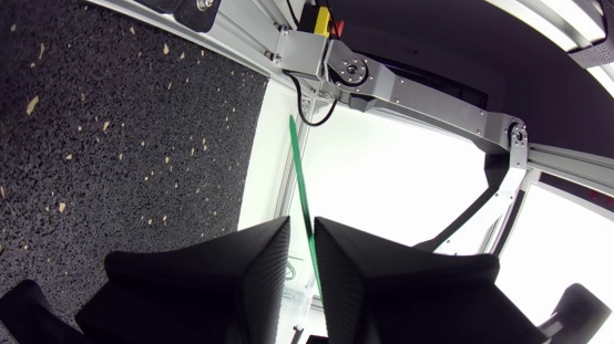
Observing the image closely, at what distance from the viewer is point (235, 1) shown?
16.9 centimetres

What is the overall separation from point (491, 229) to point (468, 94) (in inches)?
89.21

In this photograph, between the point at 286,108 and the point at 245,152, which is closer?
the point at 245,152

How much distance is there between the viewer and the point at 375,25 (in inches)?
86.81

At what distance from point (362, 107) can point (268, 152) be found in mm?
264

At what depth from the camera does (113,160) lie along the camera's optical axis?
130 millimetres

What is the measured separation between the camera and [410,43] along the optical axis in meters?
2.270

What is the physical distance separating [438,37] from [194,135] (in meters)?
2.543

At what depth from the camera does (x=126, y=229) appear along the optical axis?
15.5 centimetres

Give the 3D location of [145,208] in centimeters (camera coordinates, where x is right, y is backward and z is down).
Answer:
(-13.1, -17.5, 3.2)

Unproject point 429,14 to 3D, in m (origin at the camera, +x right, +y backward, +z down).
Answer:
(1.019, -1.598, -1.277)

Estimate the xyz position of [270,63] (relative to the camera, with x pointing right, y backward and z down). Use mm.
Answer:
(-45, -291, -135)

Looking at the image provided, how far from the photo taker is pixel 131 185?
6.00 inches

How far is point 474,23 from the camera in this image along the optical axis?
4.536 ft

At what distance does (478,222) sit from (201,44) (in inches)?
16.07

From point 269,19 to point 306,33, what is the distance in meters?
0.067

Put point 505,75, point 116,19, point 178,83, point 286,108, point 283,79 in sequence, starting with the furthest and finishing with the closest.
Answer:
point 505,75
point 286,108
point 283,79
point 178,83
point 116,19

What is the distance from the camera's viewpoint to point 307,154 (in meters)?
0.776

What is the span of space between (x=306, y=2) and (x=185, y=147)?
425 millimetres

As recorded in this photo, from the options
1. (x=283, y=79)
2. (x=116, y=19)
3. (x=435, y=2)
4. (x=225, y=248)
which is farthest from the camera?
(x=435, y=2)

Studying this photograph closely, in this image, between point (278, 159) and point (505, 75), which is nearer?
point (278, 159)

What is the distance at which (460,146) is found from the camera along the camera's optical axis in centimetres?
69.2
